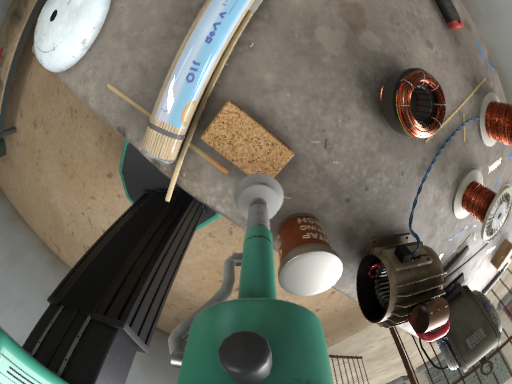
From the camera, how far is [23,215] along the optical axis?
1312mm

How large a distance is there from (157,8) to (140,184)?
808 mm

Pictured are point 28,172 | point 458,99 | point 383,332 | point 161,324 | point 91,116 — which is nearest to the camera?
point 458,99

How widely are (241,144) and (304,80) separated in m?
0.12

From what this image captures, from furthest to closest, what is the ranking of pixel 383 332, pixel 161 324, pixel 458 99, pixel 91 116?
pixel 383 332, pixel 161 324, pixel 91 116, pixel 458 99

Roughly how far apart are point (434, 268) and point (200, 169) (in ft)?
1.40

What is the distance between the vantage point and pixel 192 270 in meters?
1.42

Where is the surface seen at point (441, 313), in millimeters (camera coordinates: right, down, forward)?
(273, 179, 189)

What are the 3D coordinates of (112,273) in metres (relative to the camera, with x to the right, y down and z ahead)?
(-0.349, 0.198, 0.408)

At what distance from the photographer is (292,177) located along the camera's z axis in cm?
31.4

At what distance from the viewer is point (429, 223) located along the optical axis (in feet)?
1.14

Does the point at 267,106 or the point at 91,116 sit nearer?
the point at 267,106

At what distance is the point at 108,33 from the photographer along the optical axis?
21.4 cm

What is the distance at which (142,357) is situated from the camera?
1.44m

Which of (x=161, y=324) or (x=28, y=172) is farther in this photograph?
(x=161, y=324)

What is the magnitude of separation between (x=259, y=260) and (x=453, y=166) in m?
0.45

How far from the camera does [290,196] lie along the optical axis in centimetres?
32.6

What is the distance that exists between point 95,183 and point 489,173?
187.3 centimetres

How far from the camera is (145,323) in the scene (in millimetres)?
352

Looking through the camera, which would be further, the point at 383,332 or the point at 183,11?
the point at 383,332

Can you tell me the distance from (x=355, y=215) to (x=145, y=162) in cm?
83.7

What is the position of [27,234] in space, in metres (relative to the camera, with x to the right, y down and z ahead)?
(-2.465, 0.458, 1.290)

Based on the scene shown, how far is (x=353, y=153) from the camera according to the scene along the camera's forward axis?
0.971 ft
